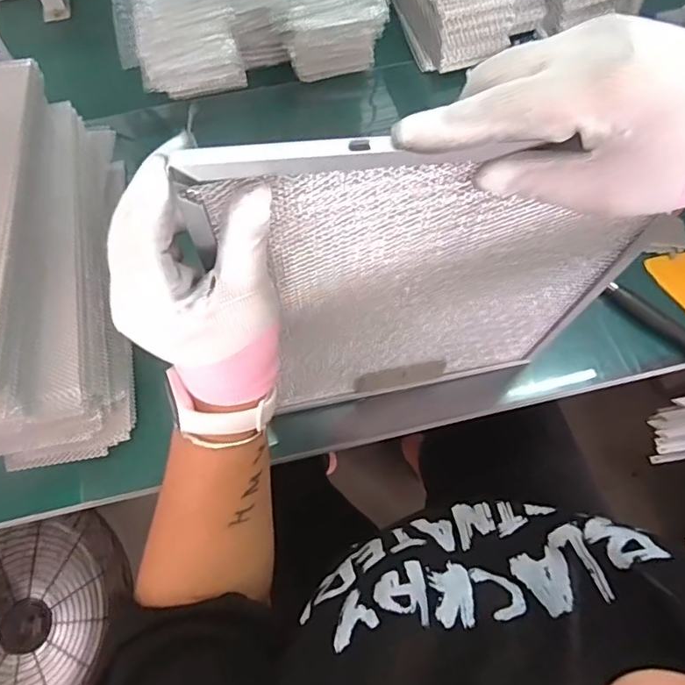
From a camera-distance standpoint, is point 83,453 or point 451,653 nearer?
point 451,653

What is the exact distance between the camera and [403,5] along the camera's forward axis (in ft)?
2.519

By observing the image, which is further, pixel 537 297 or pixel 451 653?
pixel 537 297

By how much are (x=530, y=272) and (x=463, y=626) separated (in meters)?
0.230

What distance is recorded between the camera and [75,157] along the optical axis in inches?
21.77

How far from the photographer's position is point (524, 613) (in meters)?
0.305

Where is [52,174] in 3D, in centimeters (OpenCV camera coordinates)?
(-28.6, -16.5, 51.9)

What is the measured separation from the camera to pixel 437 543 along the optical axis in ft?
1.152

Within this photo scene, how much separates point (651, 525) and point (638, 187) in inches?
48.54

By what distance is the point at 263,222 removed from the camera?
0.258 meters

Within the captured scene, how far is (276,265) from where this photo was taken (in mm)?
314

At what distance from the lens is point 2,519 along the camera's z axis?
0.512 m

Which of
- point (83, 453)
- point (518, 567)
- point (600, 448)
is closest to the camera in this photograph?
point (518, 567)

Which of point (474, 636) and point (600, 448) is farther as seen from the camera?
point (600, 448)

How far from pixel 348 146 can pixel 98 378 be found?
338 mm

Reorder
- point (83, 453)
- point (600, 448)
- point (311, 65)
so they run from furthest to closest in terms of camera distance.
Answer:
1. point (600, 448)
2. point (311, 65)
3. point (83, 453)

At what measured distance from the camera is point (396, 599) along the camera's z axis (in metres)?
0.302

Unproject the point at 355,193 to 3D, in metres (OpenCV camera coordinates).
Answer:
(0.006, -0.076, 0.276)

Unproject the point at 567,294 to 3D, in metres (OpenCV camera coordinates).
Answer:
(0.175, -0.038, 0.435)

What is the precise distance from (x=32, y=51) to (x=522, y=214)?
852mm

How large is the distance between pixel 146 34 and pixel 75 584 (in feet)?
2.994

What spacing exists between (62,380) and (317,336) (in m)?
0.214

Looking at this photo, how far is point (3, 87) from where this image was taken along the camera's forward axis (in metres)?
0.498
